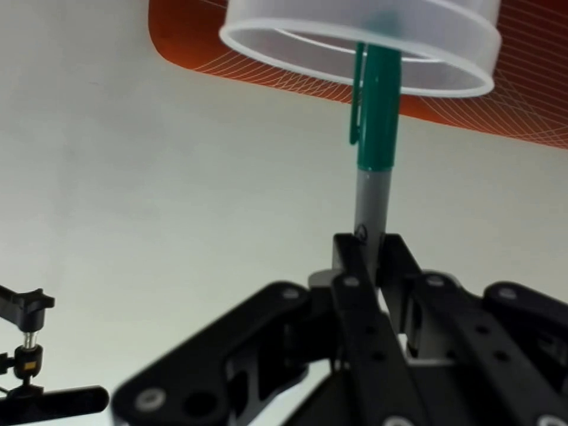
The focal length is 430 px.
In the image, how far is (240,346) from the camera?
0.10 meters

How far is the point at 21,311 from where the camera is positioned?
47.2 centimetres

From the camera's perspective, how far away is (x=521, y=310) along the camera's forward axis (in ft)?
0.37

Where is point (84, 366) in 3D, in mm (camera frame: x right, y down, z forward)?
(-509, 392, 1111)

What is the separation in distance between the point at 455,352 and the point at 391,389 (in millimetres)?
27

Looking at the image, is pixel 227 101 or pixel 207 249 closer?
pixel 227 101

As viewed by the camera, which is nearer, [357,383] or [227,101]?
[357,383]

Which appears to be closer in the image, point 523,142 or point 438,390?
point 438,390

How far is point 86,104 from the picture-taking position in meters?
0.94

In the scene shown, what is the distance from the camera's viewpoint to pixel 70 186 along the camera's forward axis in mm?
982

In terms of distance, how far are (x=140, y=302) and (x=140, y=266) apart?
0.310ft

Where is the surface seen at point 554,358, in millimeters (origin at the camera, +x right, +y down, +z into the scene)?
(68, 37, 108)

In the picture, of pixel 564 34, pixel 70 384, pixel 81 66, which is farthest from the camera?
pixel 70 384

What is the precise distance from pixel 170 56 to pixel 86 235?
46.2cm

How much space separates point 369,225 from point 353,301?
0.160 feet

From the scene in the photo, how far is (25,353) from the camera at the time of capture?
19.09 inches

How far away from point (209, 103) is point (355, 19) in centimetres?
88.4

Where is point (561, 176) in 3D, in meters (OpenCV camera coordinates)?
(0.685, -0.091, 1.066)

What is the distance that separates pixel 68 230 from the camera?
3.315 feet

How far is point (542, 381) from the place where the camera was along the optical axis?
0.08m

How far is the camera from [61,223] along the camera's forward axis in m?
1.00

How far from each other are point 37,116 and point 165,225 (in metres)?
0.36

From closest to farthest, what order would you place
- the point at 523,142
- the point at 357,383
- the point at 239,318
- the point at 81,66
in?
the point at 357,383 < the point at 239,318 < the point at 81,66 < the point at 523,142
